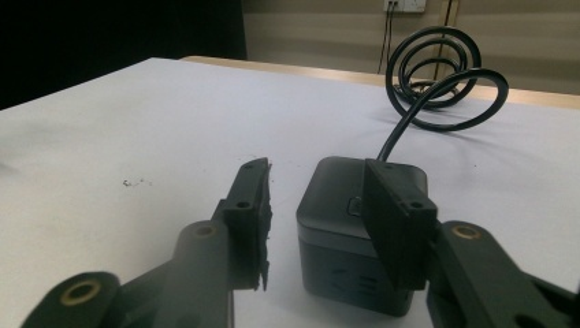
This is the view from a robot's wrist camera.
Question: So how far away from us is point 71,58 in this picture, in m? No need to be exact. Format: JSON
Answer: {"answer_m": 0.81}

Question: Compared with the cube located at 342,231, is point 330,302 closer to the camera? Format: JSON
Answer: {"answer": false}

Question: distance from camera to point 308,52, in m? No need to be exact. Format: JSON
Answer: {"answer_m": 1.56}

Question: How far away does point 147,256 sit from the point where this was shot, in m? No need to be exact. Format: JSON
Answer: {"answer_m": 0.20}

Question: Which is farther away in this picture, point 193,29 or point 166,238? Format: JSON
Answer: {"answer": "point 193,29"}

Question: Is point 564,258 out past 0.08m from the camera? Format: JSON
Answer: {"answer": true}

